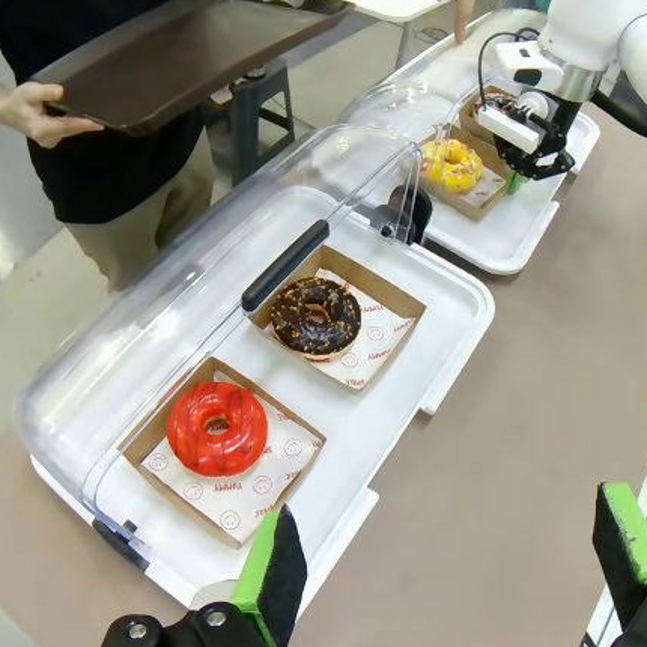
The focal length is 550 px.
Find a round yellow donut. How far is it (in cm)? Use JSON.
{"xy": [453, 167], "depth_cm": 70.7}
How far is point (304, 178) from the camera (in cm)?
44.4
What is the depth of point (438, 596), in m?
0.461
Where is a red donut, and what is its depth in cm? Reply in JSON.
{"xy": [215, 423], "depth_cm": 47.7}
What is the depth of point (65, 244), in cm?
160.7
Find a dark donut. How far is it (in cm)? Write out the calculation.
Location: (316, 318)
Edge pixels: (271, 316), (360, 316)
Size in the image = 360 − 271 = 89 px
Actual size ≈ 9.1 cm
Distance = focal length × actual size ÷ size in the image = 550 × 9.1 ÷ 89 = 56.2 cm
